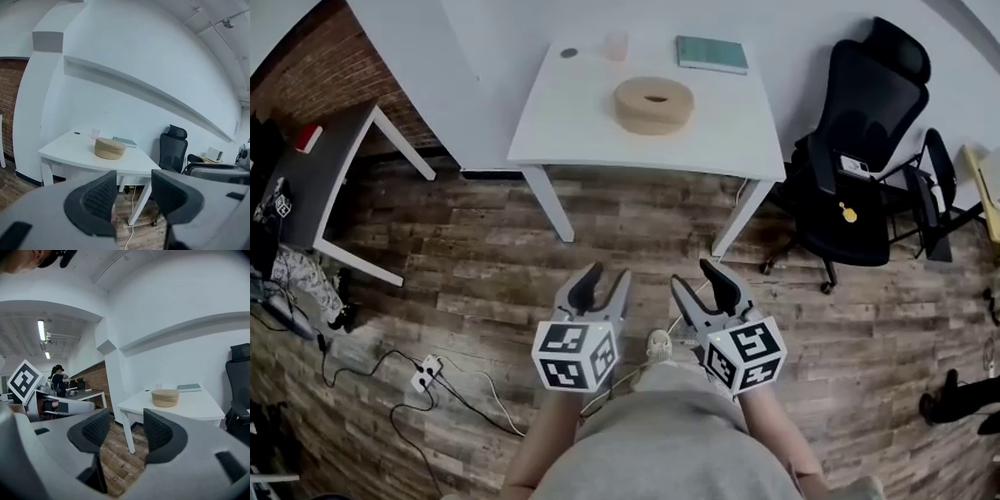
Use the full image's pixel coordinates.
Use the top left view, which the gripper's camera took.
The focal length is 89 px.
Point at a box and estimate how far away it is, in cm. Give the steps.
Position in the image: (109, 148)
Edge pixels: (94, 147), (124, 152)
Apparent size = √((124 − 94)² + (152 − 147)²) = 30 px
Real size ≈ 20.2 cm
Depth = focal length × real size ÷ apparent size = 89 × 20.2 ÷ 30 = 59.9 cm
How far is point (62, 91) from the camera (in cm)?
79.6
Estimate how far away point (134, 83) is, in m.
1.031
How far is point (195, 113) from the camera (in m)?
1.349
